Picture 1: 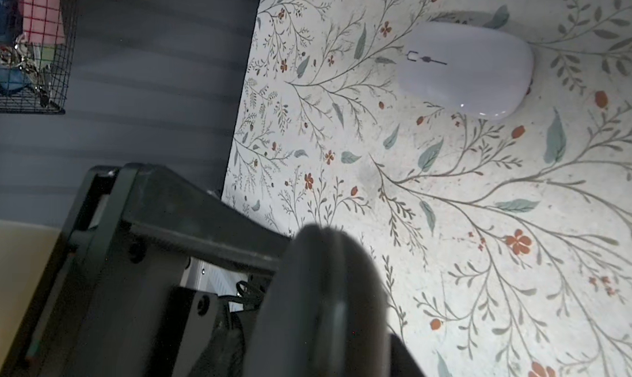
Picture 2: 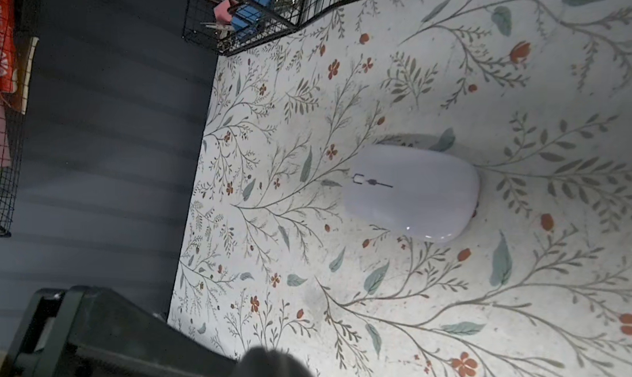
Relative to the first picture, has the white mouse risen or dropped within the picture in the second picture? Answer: dropped
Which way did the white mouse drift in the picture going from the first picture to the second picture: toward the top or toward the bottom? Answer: toward the bottom
